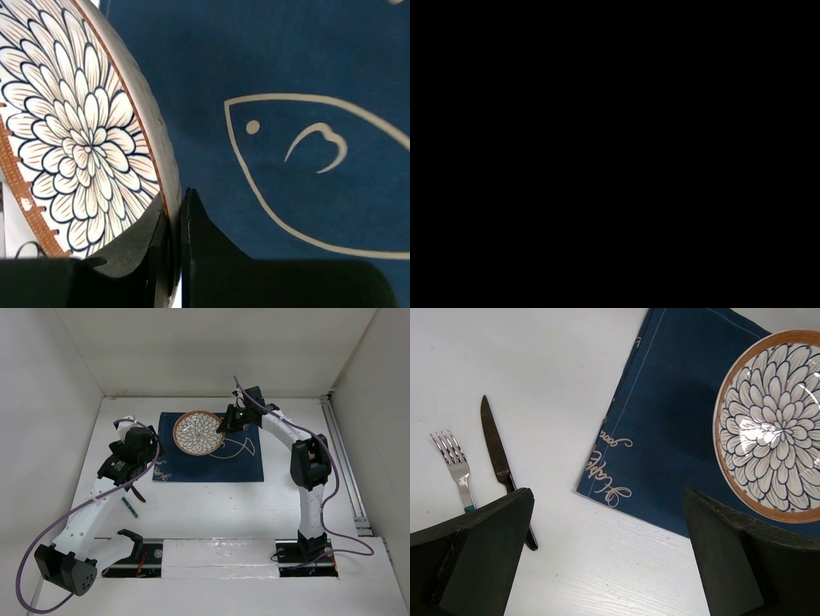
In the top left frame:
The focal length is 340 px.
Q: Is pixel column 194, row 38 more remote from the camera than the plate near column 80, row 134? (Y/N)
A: Y
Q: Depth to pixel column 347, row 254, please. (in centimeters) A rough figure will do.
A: About 24 centimeters from the camera.
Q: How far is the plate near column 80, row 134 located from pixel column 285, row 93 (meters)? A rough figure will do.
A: About 0.14 meters.
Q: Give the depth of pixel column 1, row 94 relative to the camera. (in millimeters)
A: It's about 220 millimeters away.
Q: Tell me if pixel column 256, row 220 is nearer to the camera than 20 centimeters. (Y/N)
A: N
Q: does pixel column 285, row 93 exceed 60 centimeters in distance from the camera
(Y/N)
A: N
